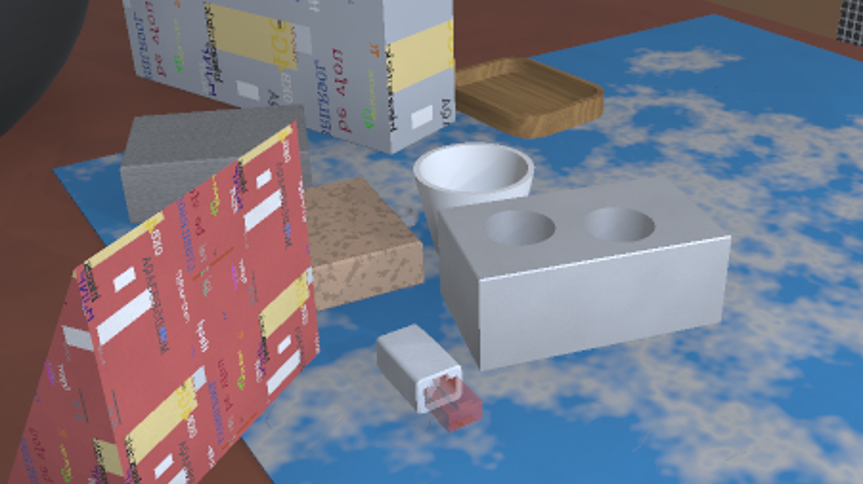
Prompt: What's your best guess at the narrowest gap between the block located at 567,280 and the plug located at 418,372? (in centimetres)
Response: 1.2

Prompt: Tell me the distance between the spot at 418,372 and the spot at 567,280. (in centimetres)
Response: 5.6

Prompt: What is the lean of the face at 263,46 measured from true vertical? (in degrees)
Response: 0

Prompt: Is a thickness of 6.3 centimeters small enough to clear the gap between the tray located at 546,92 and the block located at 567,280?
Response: Yep.

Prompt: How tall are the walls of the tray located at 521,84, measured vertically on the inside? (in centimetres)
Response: 0.8

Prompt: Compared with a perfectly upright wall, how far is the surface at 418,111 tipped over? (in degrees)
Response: 0

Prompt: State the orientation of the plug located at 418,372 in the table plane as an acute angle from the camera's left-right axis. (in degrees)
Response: 60

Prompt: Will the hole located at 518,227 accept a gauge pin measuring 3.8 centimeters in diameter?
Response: Nope.

